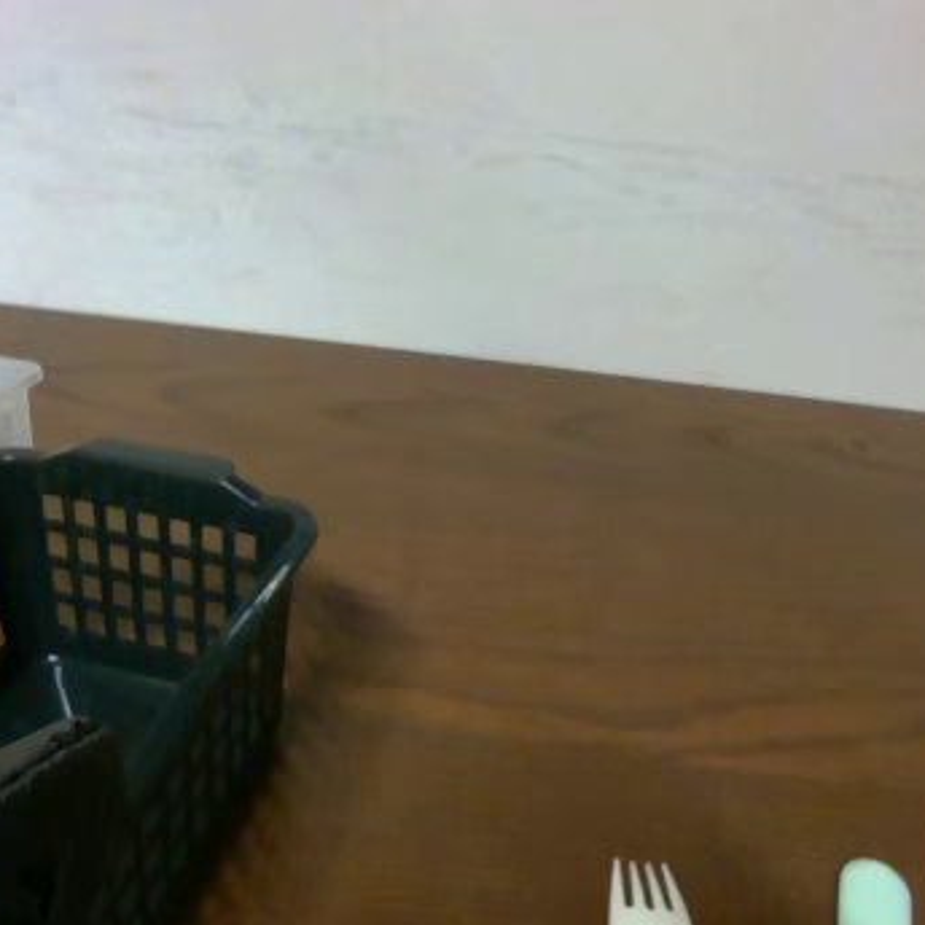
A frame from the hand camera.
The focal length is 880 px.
In this image, the depth of the black basket seen at (25,670) is roughly 0.33 metres.
The fork seen at (652,912) lies ahead of the gripper tips, along the gripper axis, by 0.12 metres.
The alignment correction needed for the fork seen at (652,912) in the gripper's frame is 0.04 metres to the right and 0.16 metres down.
In this image, the black basket seen at (25,670) sits on the gripper's left.
